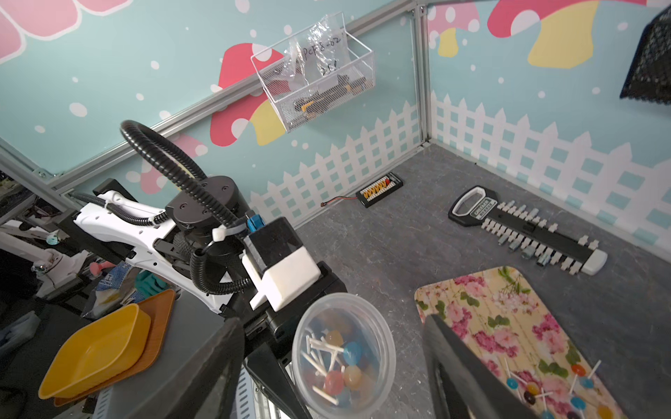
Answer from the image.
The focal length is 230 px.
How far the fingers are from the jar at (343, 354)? 2 inches
